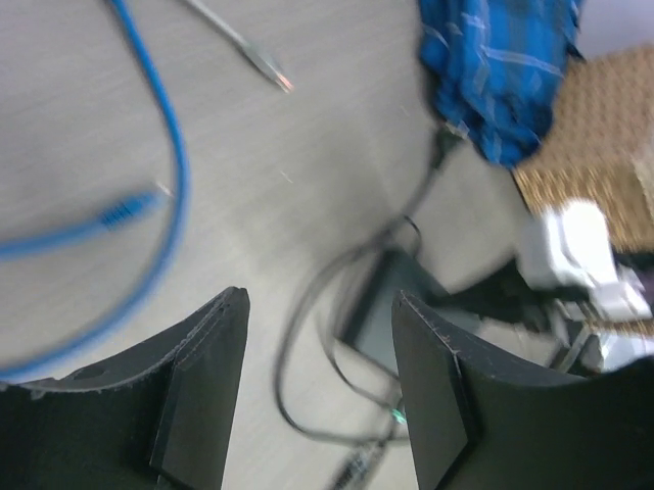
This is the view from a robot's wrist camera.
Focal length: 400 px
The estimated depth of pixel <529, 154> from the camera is 504 millimetres.
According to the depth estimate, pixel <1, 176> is 209 millimetres from the camera.
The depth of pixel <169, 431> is 73 millimetres.
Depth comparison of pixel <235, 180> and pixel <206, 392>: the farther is pixel <235, 180>.
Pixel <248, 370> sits 300 millimetres from the camera.
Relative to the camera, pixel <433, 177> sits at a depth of 420 millimetres.
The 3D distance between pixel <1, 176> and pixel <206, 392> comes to 197 millimetres.
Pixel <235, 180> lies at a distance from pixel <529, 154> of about 394 millimetres.
